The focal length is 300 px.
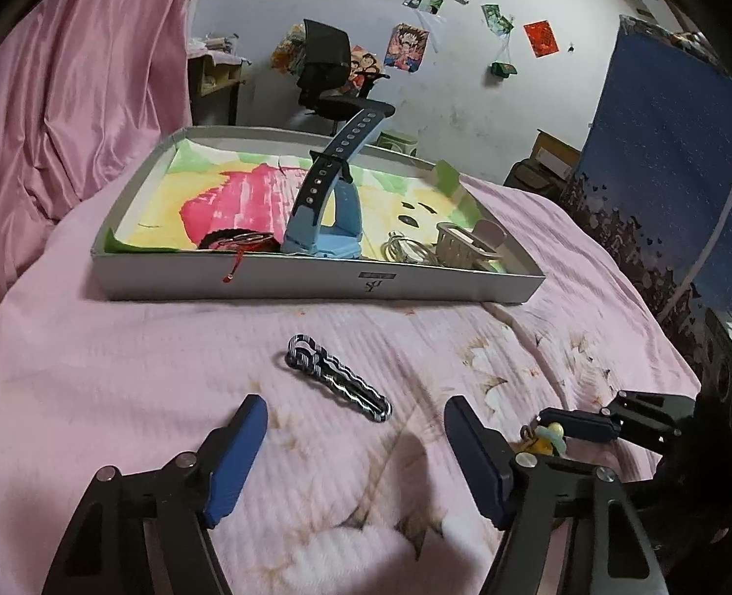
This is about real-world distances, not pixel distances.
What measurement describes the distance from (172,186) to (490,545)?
0.337 metres

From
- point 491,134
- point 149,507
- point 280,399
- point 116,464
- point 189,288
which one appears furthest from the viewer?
point 491,134

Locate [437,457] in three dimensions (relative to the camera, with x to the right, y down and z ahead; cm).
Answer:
(3.3, 7.1, 11.9)

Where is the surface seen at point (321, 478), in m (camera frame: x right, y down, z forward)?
(-0.016, 0.066, 0.094)

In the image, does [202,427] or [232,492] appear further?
[202,427]

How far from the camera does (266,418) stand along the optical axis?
0.341ft

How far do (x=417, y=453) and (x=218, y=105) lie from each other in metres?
2.166

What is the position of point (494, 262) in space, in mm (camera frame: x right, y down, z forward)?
(137, -39, 300)

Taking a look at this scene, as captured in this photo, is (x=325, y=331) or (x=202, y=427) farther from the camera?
(x=325, y=331)

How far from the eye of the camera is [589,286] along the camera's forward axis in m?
0.347

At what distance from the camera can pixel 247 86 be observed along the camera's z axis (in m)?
1.507

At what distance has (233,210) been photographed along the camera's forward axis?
0.223 meters

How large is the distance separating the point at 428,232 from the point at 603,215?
1228mm

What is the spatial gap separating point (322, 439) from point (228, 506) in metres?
0.054

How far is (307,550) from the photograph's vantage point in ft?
0.212

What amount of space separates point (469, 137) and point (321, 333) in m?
2.517

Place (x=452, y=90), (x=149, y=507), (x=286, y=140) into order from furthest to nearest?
(x=452, y=90) > (x=286, y=140) > (x=149, y=507)

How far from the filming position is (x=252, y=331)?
0.144 meters

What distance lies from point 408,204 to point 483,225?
0.105 meters

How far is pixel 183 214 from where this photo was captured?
0.201 meters

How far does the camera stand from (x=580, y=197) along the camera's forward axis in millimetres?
1104

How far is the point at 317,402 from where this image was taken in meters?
0.125

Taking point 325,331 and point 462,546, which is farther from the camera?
point 325,331
